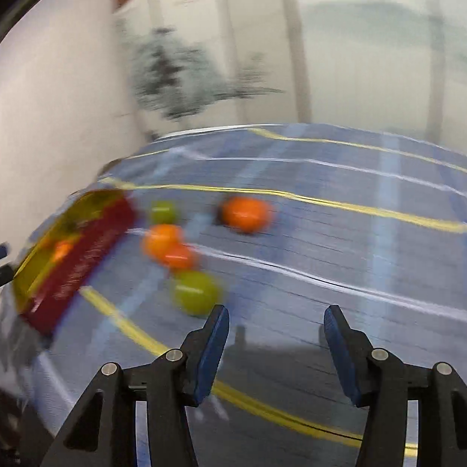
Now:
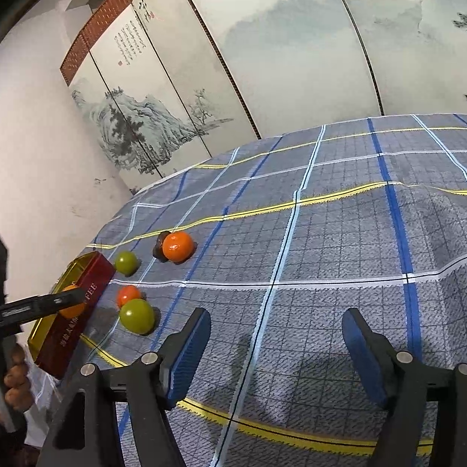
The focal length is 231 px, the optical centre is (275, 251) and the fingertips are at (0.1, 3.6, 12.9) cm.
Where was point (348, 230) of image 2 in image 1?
[433, 257]
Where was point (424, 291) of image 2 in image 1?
out of view
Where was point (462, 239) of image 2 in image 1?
out of view
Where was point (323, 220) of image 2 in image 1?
[408, 240]
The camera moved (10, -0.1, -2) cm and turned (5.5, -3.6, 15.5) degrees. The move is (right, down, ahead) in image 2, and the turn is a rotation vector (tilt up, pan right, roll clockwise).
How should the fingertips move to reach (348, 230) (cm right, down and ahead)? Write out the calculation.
In image 1: (433, 257)
Lens distortion: too large to triangulate
Estimated depth ≈ 19.6 cm
Right of the camera ≈ 6.4 cm
Down from the camera ≈ -1.8 cm
Offset = (right, down, depth) − fingertips = (6.4, -1.8, 19.6) − (0.1, 3.6, 12.9) = (6.3, -5.4, 6.7) cm
If I closed now, would that point be between the fingertips? no
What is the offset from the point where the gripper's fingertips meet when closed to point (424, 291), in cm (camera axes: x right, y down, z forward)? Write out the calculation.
In image 1: out of view, so can't triangulate
Estimated depth ≈ 12.6 cm
Right of the camera ≈ 9.7 cm
Down from the camera ≈ 2.7 cm
Offset = (right, down, depth) − fingertips = (9.7, 2.7, 12.6) − (0.1, 3.6, 12.9) = (9.6, -0.9, -0.3) cm
If I closed now, would that point be between the fingertips? no
